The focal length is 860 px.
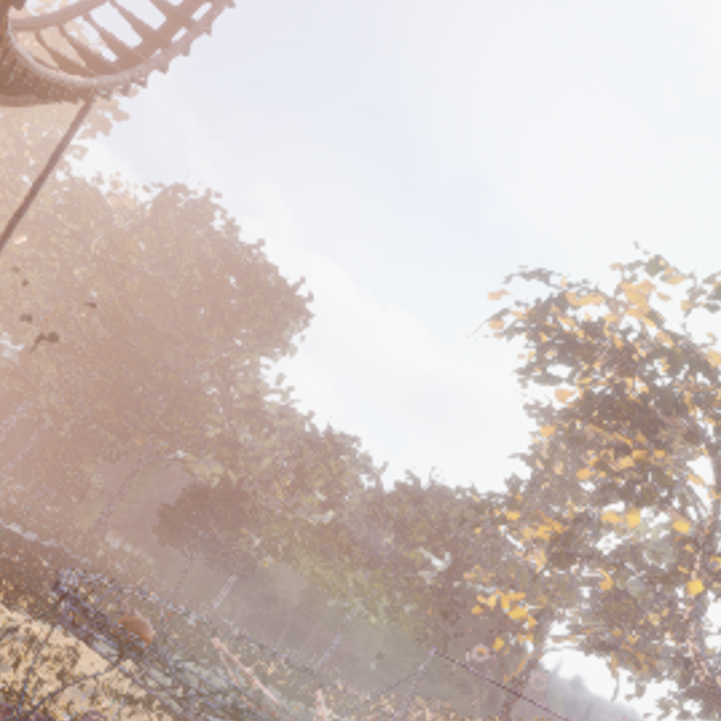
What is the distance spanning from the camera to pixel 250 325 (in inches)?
2722

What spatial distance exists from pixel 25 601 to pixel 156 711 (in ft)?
23.3

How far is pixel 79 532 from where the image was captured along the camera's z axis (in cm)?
6507

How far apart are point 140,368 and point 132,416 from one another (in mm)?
3821

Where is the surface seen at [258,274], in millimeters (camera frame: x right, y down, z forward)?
(-7895, -5958, 69709)

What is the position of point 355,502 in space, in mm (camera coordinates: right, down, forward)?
(-371, 12860, 72981)

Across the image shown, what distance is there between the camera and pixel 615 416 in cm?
3790

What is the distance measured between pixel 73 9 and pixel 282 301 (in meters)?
48.7

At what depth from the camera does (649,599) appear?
213ft

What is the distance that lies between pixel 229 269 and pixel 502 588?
33.7m

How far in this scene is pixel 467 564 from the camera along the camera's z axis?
66873 millimetres

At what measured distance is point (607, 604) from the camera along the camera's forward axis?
5816 centimetres

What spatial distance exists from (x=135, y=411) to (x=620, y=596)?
38738 mm

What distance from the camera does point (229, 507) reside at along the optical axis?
2142 inches

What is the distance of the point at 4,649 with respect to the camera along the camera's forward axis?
22.8 meters

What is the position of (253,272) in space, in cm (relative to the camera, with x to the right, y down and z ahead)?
(-831, -616, 6969)

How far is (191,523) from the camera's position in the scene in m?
54.7
